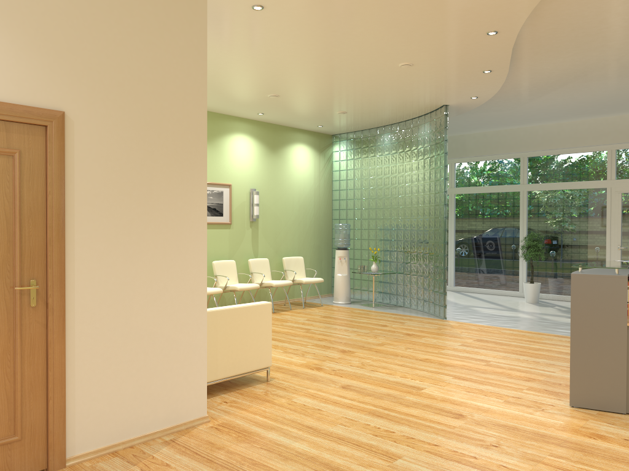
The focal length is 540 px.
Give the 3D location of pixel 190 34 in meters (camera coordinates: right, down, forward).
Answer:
(-0.88, -1.43, 3.87)

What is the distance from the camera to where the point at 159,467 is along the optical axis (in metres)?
3.25

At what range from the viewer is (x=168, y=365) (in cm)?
378

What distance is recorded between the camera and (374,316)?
348 inches

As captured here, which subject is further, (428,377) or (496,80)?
(496,80)

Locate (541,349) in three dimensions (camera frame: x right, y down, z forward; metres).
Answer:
(2.68, 1.35, 6.43)

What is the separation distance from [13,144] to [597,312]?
424 cm

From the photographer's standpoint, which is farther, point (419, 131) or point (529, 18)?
point (419, 131)

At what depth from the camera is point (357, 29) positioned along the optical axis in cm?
524

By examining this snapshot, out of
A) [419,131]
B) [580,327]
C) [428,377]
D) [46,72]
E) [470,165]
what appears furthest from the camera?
[470,165]

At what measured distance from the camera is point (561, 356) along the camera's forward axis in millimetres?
6125

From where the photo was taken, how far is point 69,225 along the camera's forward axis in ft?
10.7

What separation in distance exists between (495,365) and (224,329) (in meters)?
2.92

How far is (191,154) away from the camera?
12.8 feet

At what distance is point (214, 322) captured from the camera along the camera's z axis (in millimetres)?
4586

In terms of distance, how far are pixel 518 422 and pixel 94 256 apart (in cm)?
320

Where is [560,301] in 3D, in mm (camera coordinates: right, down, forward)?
(4820, 1294, 10672)

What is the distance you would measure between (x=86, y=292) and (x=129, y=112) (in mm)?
1180

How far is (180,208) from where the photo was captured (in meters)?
3.83

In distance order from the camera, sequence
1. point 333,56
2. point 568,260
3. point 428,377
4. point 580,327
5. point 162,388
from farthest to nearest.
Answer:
point 568,260, point 333,56, point 428,377, point 580,327, point 162,388

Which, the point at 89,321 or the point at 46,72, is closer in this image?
the point at 46,72

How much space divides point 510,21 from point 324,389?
3.77m

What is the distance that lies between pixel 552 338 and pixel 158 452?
545 cm
